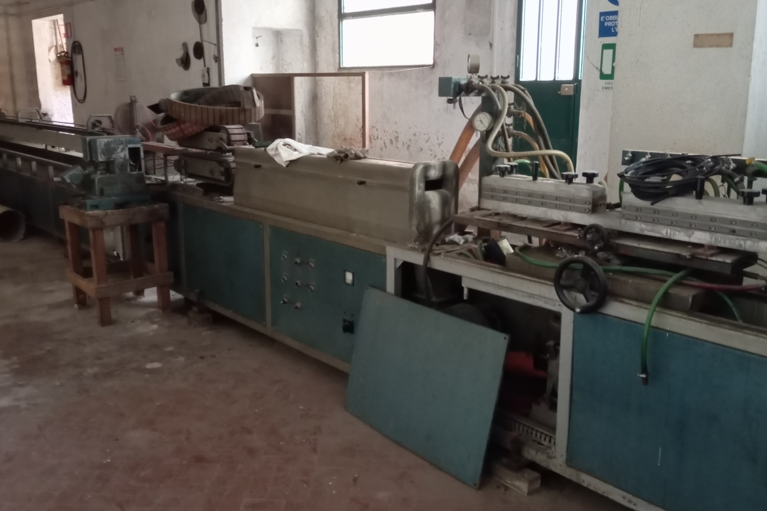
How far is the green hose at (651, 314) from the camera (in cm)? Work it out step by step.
Edge pixels: (686, 269), (642, 383)
True span ≈ 41.9 cm
Span in the image = √((686 − 642)² + (383 − 269)²) = 122 px
Focal length ≈ 710 px
Distance = focal length × true span / span in the image = 710 × 41.9 / 122 = 243.8 cm
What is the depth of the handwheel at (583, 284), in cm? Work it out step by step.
Edge pixels: (580, 255), (580, 313)
True span ≈ 20.3 cm
Span in the image = 313 − 255 = 58 px
Distance = focal length × true span / span in the image = 710 × 20.3 / 58 = 248.5 cm
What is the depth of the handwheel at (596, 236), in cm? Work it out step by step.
Edge pixels: (594, 223), (594, 252)
True span ≈ 10.9 cm
Span in the image = 252 − 223 = 29 px
Distance = focal length × true span / span in the image = 710 × 10.9 / 29 = 266.9 cm
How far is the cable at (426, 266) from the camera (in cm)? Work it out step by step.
Edge pixels: (450, 218), (427, 304)
True span ≈ 40.6 cm
Span in the image = √((450 − 427)² + (304 − 218)²) = 89 px
Distance = focal length × true span / span in the image = 710 × 40.6 / 89 = 323.9 cm
